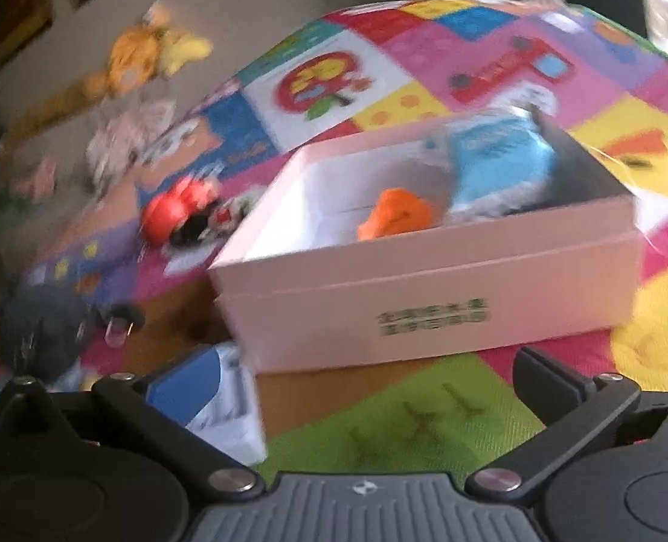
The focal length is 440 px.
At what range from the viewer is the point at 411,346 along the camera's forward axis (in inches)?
8.15

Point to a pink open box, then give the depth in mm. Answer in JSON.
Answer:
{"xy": [420, 299], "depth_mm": 192}

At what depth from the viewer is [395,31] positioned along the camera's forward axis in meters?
0.59

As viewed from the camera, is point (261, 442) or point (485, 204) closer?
point (261, 442)

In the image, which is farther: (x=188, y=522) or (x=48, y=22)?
(x=48, y=22)

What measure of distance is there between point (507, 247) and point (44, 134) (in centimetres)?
214.7

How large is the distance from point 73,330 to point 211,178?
29.7 centimetres

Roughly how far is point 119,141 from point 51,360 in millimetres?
1176

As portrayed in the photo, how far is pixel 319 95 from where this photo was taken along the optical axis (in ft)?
1.87

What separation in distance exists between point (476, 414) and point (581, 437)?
0.12 meters

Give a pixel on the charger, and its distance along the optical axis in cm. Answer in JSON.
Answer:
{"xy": [229, 401], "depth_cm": 20.6}

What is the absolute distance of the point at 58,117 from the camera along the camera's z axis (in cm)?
164.7

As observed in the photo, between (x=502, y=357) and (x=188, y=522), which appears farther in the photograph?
(x=502, y=357)

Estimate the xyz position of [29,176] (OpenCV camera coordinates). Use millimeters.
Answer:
(-1338, -382, 1606)

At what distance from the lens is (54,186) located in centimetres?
162.4

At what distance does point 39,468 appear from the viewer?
0.177ft

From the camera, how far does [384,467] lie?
0.17 m

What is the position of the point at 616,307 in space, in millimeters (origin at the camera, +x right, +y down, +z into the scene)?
(131, 19, 180)

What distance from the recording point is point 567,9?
504mm
